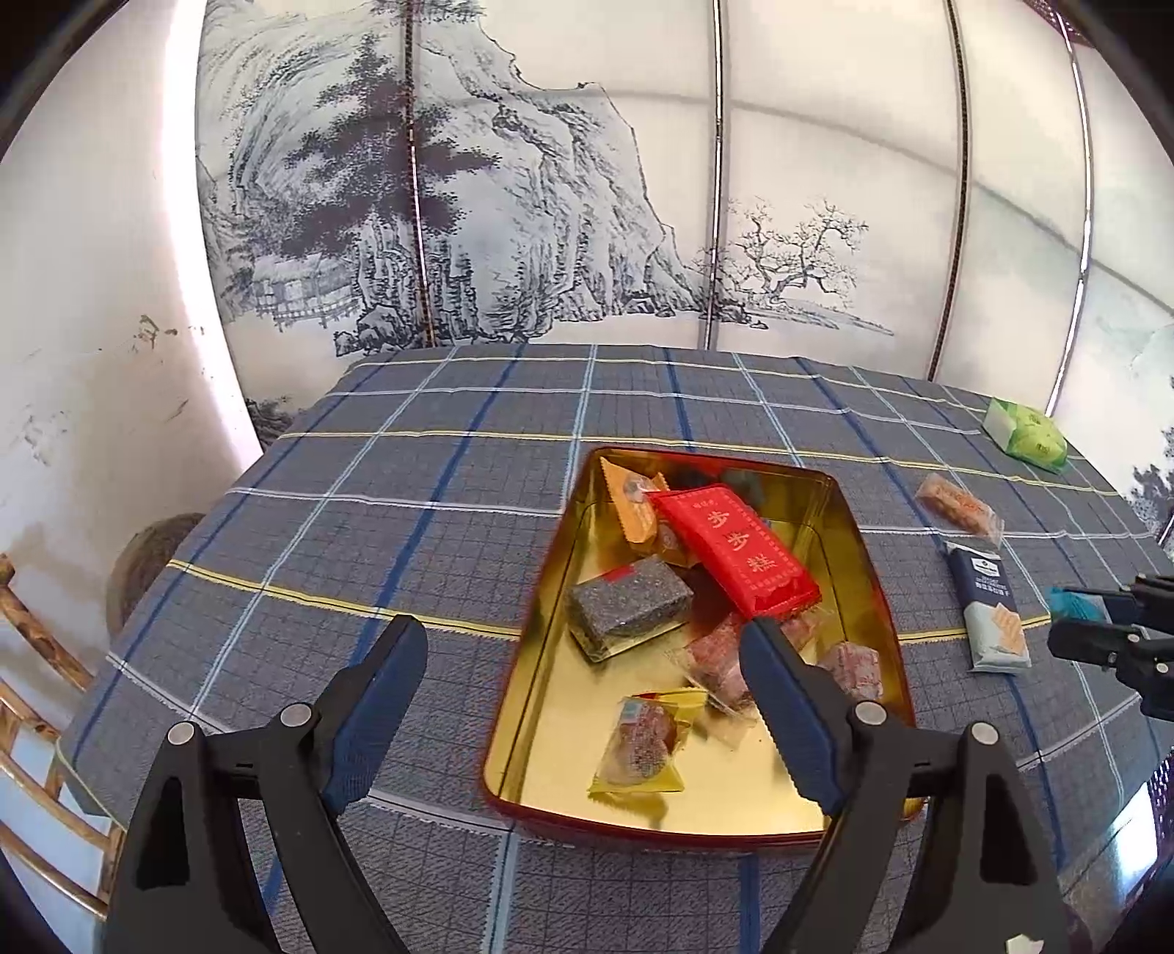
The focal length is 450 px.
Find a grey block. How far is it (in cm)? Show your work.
Location: (632, 605)
Opposite edges: (569, 632), (682, 581)
Size in pixels = √((682 - 569)² + (632 - 581)²) = 124 px
Physical size ≈ 6.6 cm
Distance from the camera = focal length · physical size / size in pixels = 450 · 6.6 / 124 = 24.0 cm
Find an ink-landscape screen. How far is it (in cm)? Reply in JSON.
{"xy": [513, 220], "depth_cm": 62.5}
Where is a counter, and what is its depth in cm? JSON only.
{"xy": [440, 543], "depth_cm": 30.4}
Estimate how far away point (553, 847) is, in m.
0.150
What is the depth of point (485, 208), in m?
0.608
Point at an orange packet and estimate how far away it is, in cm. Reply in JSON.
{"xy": [634, 500], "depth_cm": 27.9}
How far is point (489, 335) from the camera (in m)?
0.749
